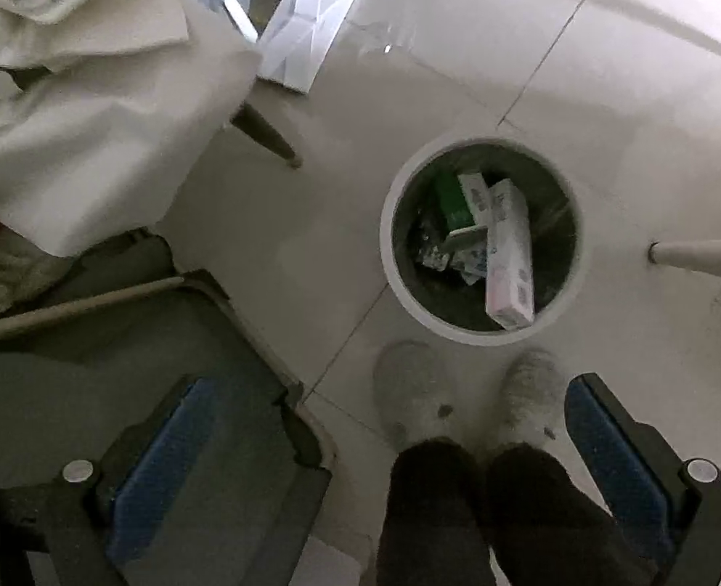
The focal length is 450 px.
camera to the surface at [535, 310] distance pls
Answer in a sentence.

In this image, the depth of the surface at [535, 310] is roughly 505 mm.

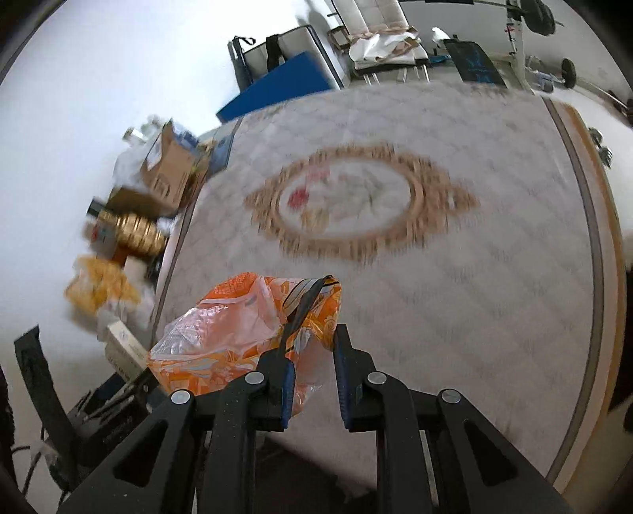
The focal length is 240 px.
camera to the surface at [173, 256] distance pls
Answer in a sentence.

In this image, the depth of the surface at [173, 256] is roughly 520 mm.

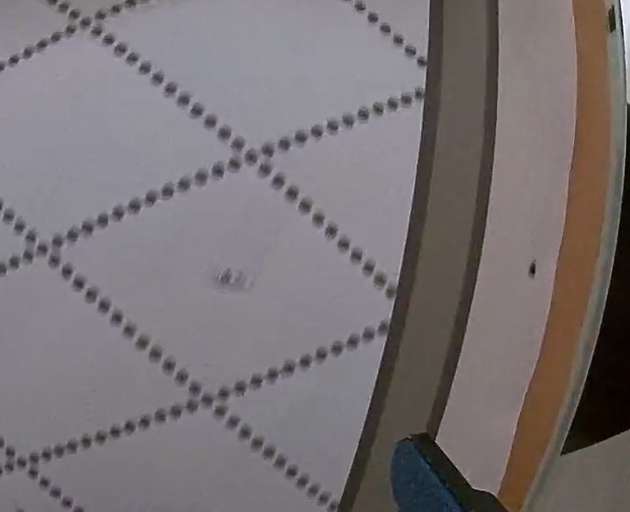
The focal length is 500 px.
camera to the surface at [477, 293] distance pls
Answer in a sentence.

In this image, the depth of the surface at [477, 293] is roughly 137 mm.

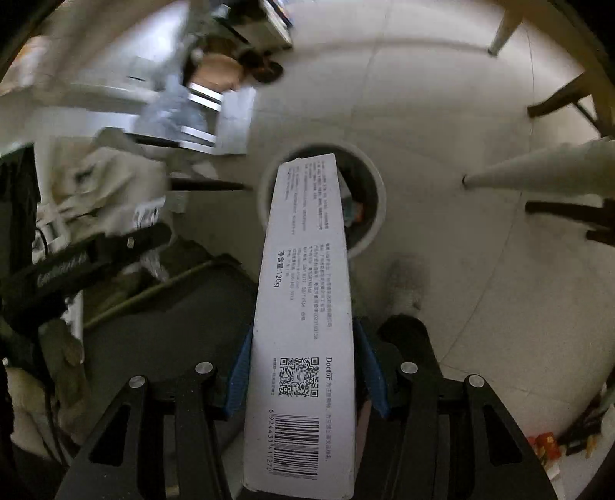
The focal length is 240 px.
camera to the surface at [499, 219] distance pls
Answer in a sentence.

In this image, the depth of the surface at [499, 219] is roughly 511 mm.

